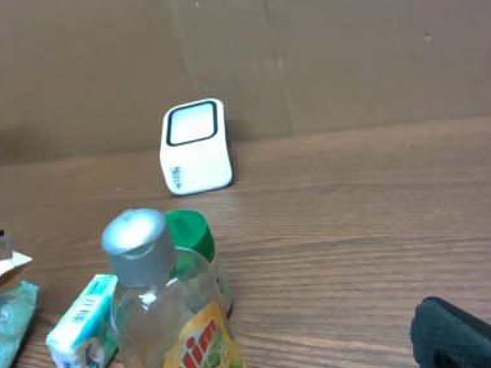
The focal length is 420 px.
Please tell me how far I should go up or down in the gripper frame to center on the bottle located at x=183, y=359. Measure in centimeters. Move 9.6 cm down.
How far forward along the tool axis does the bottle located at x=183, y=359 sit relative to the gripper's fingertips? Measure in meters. Around 0.069 m forward.
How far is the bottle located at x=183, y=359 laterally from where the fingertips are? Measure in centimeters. From here, 1.6 cm to the left.
